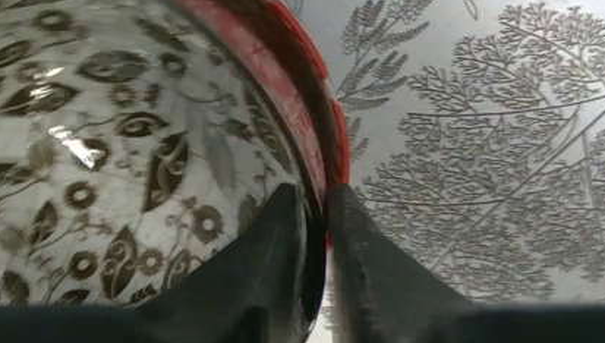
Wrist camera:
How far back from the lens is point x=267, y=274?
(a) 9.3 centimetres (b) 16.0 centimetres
(a)
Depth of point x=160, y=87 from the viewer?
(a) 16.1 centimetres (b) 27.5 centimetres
(a)
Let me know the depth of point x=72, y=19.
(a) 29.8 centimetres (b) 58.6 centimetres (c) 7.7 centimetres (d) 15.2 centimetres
(d)
